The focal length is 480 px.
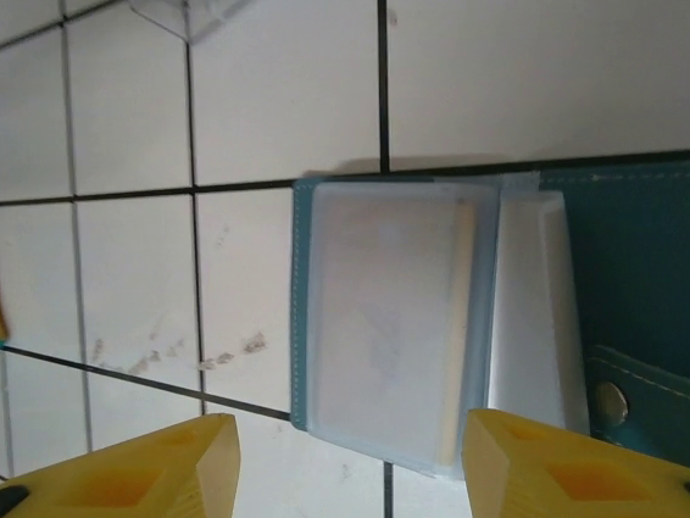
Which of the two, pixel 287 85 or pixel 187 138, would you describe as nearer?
pixel 287 85

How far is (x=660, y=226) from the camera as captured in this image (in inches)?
4.88

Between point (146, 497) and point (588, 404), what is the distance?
120mm

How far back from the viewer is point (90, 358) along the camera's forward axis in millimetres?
279

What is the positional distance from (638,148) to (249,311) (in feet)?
0.518

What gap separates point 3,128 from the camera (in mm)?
310

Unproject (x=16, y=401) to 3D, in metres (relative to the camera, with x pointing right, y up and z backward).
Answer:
(-0.228, -0.099, -0.329)

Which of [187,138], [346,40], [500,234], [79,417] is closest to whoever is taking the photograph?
[500,234]

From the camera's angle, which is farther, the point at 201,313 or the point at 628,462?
the point at 201,313

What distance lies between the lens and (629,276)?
129mm

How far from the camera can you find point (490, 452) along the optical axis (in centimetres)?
7.7

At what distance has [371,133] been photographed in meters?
0.177

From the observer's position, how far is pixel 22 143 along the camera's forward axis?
0.981ft

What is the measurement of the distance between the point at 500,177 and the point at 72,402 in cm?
28.3

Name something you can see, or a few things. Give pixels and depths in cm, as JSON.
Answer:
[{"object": "open card holder", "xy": [645, 254], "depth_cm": 12.6}]

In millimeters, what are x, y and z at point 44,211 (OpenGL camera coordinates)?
(-185, 29, -292)

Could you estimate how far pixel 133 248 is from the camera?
0.252 metres

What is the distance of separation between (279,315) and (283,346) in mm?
14
